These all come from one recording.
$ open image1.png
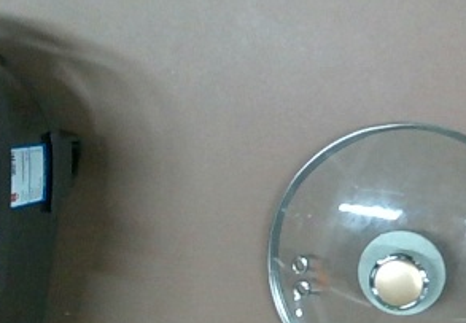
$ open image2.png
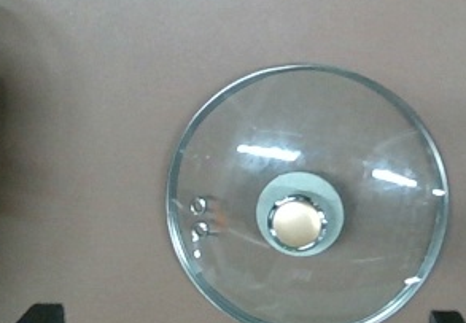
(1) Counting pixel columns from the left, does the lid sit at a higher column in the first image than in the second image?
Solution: yes
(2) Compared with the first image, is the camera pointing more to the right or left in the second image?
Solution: right
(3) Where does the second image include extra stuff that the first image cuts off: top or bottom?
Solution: bottom
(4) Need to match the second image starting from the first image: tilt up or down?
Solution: down
